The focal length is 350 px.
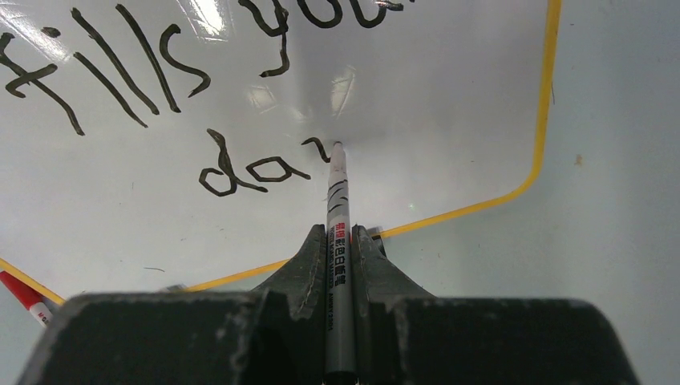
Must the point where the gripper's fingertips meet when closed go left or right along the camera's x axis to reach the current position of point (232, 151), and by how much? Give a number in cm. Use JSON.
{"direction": "left", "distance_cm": 5.9}

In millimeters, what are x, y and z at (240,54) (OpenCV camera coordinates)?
(-46, -63, 155)

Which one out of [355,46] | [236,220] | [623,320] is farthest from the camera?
[623,320]

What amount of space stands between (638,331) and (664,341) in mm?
16

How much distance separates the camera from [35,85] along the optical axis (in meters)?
0.153

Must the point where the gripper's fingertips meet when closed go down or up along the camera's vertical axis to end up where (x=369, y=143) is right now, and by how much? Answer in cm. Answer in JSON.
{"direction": "up", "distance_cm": 4.5}

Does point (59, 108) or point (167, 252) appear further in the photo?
point (167, 252)

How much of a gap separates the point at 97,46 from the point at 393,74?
0.433 ft

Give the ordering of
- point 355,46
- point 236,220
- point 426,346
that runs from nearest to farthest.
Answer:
point 426,346 → point 355,46 → point 236,220

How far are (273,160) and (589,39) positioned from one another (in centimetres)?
25.5

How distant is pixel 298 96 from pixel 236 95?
30 mm

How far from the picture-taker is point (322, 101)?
0.575 feet

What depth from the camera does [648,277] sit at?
9.42 inches

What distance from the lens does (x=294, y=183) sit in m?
0.206

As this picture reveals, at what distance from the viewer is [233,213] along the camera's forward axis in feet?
0.703

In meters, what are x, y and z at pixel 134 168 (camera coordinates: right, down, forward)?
(-0.113, -0.014, 0.185)

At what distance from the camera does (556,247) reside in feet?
0.815

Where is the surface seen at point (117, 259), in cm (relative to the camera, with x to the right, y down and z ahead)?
(-14.9, 4.3, 22.5)

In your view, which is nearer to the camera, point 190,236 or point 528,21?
point 528,21

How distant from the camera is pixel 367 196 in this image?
21.9 cm

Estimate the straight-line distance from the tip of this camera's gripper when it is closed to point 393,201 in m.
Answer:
0.083

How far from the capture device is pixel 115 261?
226mm

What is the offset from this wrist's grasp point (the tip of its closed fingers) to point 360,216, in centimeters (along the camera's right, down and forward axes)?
(1.2, -0.2, 8.0)

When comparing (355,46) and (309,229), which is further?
(309,229)

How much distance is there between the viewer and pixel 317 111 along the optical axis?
17.8 centimetres

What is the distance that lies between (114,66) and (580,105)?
0.299 metres

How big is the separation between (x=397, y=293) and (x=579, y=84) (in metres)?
0.267
